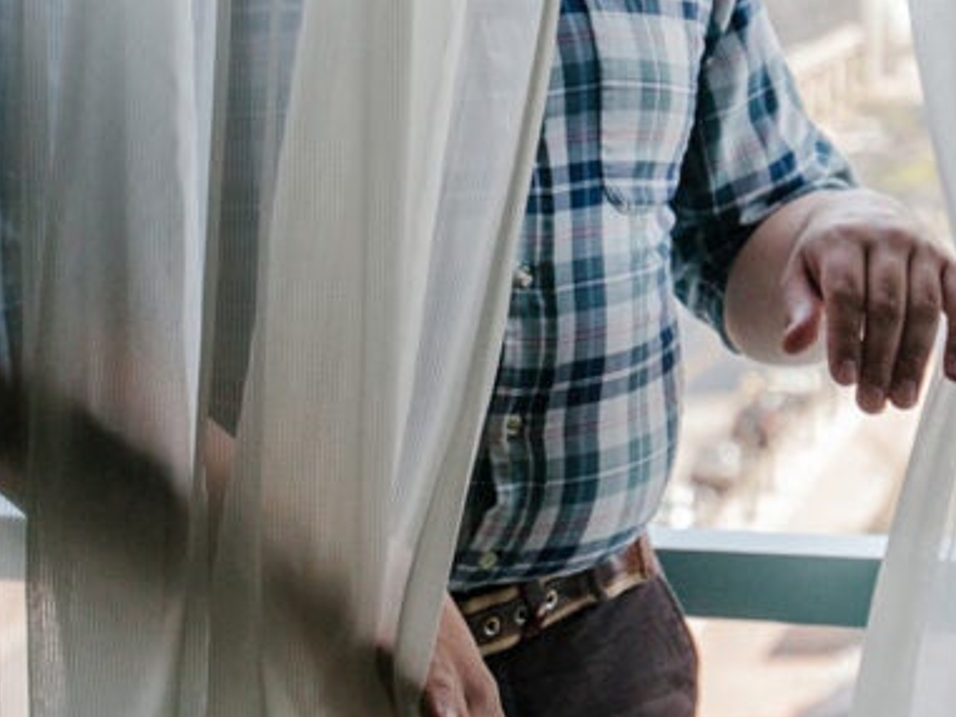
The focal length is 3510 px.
Operator: how wide would u say the brown leather belt is
Robot: ~3 cm
Operator: How far back from the lens is the shirt sleeve @ [743, 136]?
Robot: ~234 cm
